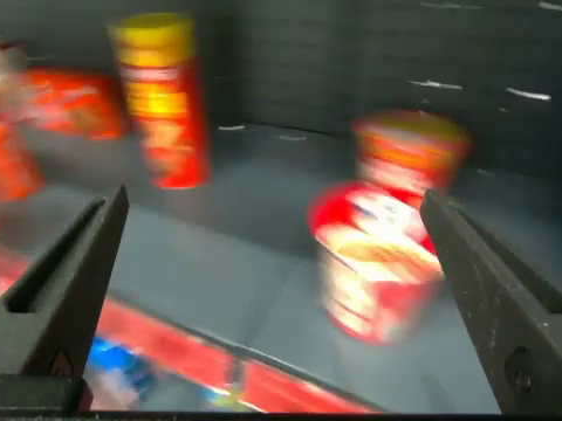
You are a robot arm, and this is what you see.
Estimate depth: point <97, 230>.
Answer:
The camera sees point <97, 230> at a depth of 9.7 cm.
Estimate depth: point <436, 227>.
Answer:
The camera sees point <436, 227> at a depth of 11.7 cm.
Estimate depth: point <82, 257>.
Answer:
The camera sees point <82, 257> at a depth of 8.7 cm.
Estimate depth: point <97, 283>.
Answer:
The camera sees point <97, 283> at a depth of 9.5 cm.
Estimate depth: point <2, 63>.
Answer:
The camera sees point <2, 63> at a depth of 62.4 cm.
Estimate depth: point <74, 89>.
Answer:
The camera sees point <74, 89> at a depth of 57.4 cm.
